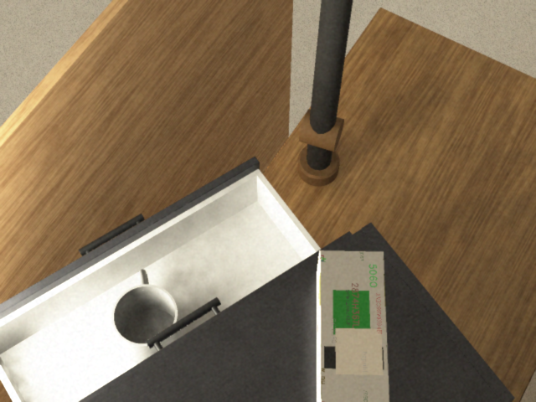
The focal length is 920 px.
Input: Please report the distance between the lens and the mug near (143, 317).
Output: 129 cm
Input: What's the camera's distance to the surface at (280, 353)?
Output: 103 cm
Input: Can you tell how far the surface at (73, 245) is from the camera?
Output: 162 cm
